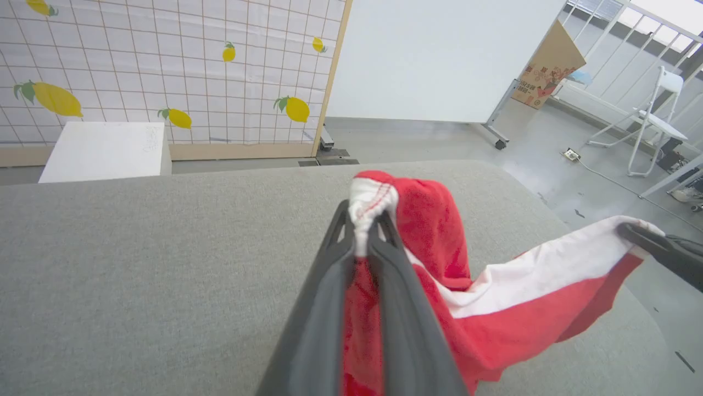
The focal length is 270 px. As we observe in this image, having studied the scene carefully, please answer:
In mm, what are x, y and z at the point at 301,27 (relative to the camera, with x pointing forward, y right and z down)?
(697, -129, -420)

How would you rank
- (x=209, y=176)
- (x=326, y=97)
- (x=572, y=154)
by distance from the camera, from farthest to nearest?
(x=572, y=154) → (x=326, y=97) → (x=209, y=176)

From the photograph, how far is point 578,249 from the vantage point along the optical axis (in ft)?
0.616

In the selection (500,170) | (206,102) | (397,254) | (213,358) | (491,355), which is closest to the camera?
(397,254)

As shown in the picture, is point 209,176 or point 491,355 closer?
point 491,355

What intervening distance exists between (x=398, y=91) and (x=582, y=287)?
1.105 m

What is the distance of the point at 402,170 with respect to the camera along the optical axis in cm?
50.0

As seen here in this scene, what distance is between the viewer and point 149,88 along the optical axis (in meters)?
0.656

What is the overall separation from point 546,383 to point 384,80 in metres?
1.053

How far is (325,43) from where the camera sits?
75.1 centimetres

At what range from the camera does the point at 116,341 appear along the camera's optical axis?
199 mm

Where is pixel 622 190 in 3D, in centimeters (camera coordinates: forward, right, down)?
(171.5, 183.3, 2.6)

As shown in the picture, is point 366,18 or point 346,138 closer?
point 366,18

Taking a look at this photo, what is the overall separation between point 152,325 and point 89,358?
0.145 ft

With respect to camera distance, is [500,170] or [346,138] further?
[346,138]

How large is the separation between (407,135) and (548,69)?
1.835 m

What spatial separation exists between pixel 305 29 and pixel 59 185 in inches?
24.70

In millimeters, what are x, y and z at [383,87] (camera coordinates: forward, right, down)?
(1122, 138, -418)

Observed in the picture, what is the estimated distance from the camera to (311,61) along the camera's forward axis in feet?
2.526

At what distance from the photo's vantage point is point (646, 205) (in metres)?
1.667

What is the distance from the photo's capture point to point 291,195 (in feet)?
1.216

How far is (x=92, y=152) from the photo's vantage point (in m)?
0.592

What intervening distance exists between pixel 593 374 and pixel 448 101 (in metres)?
1.239
